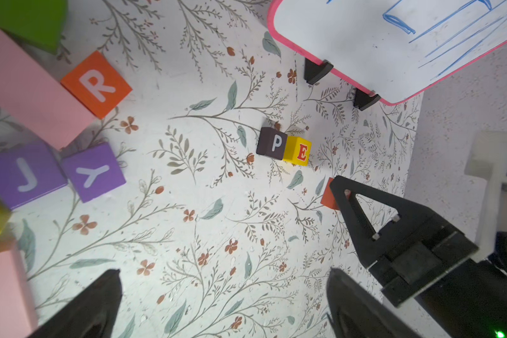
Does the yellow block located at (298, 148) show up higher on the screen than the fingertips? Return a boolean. true
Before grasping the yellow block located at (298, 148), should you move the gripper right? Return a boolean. true
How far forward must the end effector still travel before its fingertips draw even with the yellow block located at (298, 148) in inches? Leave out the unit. 6.7
